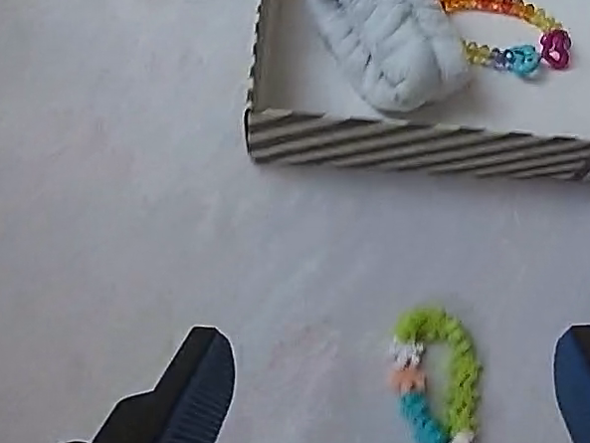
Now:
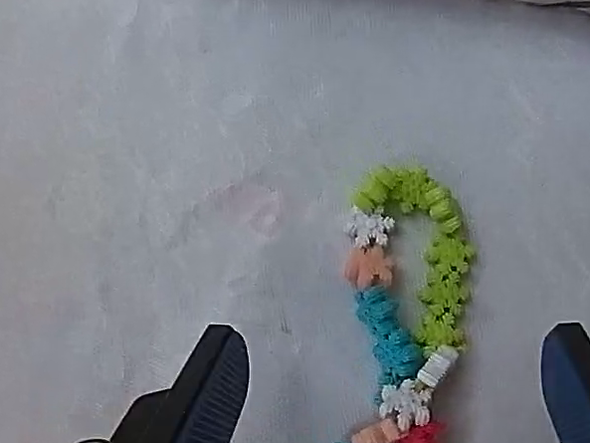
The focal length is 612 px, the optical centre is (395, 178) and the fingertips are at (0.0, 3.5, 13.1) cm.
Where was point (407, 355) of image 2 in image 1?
[438, 437]
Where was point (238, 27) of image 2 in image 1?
[300, 211]
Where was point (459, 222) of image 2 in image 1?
[469, 343]
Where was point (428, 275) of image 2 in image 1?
[450, 382]
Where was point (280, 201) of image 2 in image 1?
[341, 336]
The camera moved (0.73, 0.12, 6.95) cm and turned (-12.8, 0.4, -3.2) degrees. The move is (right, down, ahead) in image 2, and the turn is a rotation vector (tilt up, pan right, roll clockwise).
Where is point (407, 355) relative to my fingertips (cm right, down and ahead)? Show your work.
In image 1: (438, 437)
Lens distortion: too large to triangulate
Depth ≈ 14.9 cm
Right of the camera ≈ 0.3 cm
Down from the camera ≈ 4.5 cm
Offset = (right, down, depth) - fingertips = (0.3, 4.5, 14.9) - (0.0, 3.5, 13.1) = (0.3, 1.0, 1.8) cm
Between the fingers? no
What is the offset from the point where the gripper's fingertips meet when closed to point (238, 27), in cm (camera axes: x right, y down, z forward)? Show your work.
In image 1: (300, 211)
Lens distortion: too large to triangulate
Depth ≈ 17.5 cm
Right of the camera ≈ -4.7 cm
Down from the camera ≈ -4.5 cm
Offset = (right, down, depth) - fingertips = (-4.7, -4.5, 17.5) - (0.0, 3.5, 13.1) = (-4.7, -8.0, 4.4) cm
Between the fingers? no
